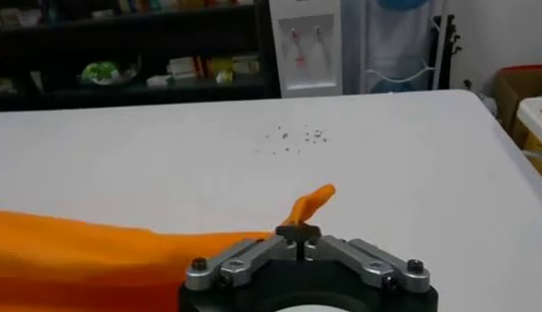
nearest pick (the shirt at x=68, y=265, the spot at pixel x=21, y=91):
The shirt at x=68, y=265.
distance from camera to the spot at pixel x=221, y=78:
1.72 m.
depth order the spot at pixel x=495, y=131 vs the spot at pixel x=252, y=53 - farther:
The spot at pixel x=252, y=53.
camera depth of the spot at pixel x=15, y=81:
2.17 m.
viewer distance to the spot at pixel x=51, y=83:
2.03 m.
